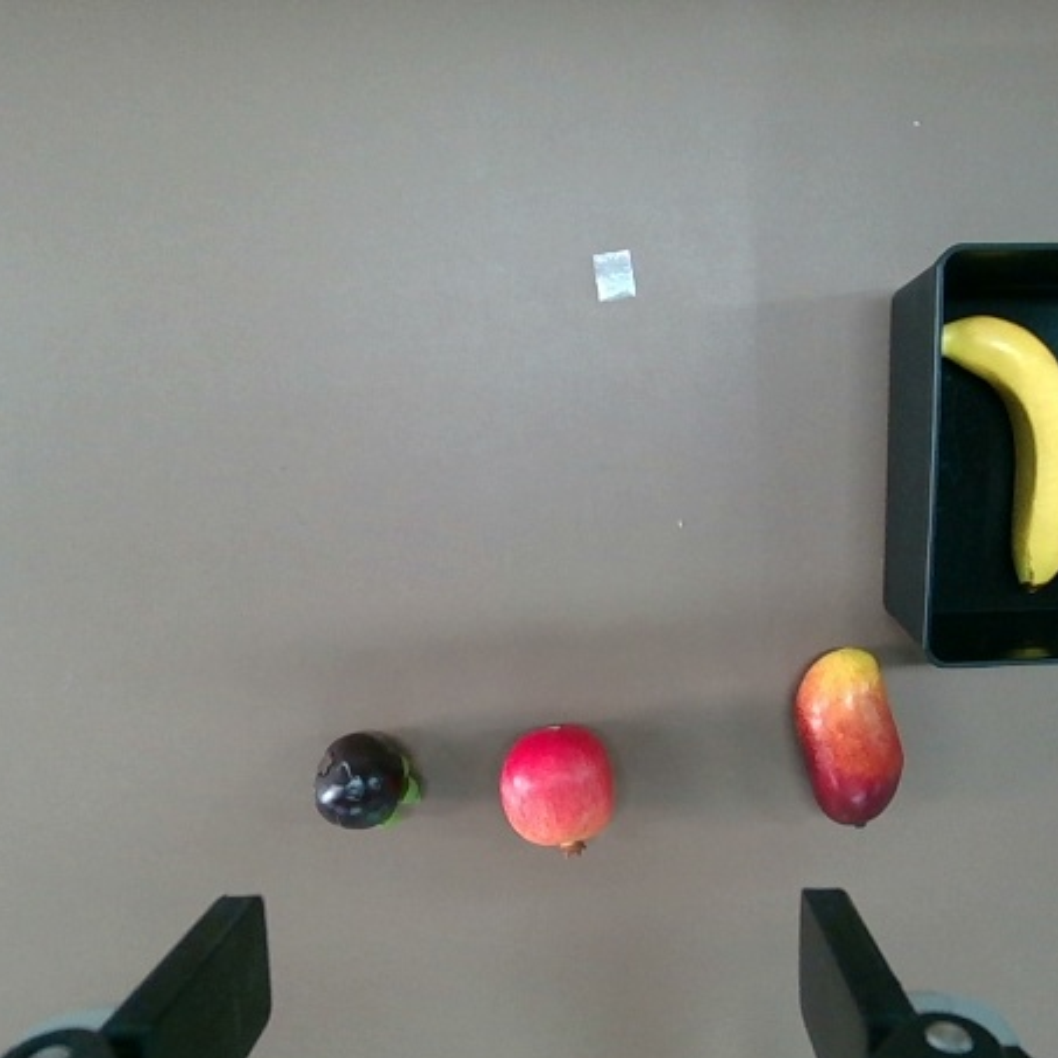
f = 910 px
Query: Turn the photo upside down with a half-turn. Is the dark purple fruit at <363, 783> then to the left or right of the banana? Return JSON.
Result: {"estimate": "right"}
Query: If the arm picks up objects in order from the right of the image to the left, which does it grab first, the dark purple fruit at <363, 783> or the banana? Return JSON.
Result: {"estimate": "the banana"}
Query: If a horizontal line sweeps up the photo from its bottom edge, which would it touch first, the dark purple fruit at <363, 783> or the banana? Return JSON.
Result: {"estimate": "the dark purple fruit"}
